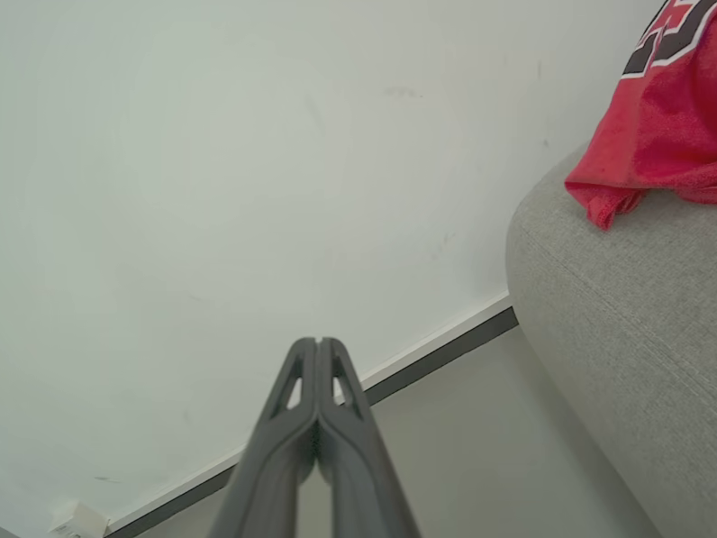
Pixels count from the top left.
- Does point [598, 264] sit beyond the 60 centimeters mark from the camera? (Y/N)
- N
